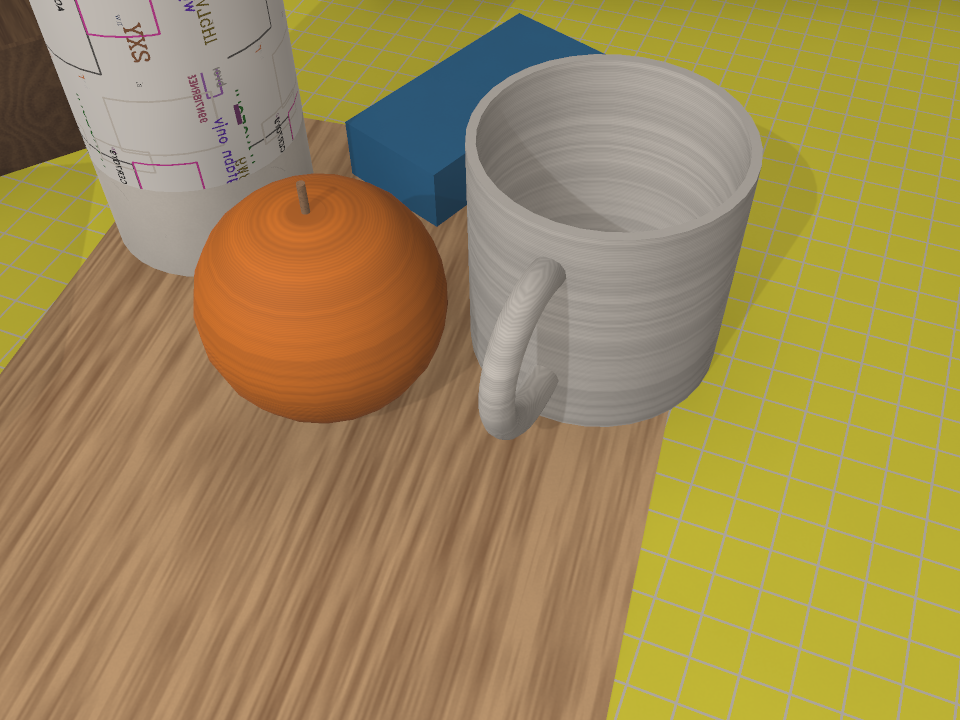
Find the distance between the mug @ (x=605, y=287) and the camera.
Around 27.2 cm.
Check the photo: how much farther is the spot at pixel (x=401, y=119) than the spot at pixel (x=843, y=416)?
Around 6.1 cm.
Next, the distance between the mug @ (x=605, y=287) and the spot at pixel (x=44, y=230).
Around 23.0 cm.
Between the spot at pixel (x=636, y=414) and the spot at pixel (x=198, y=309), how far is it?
Around 13.7 cm.
